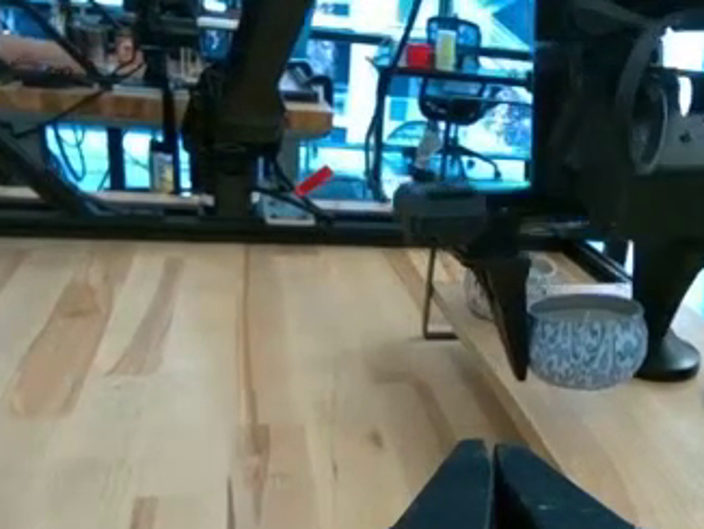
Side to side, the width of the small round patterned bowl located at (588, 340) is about 2 in.
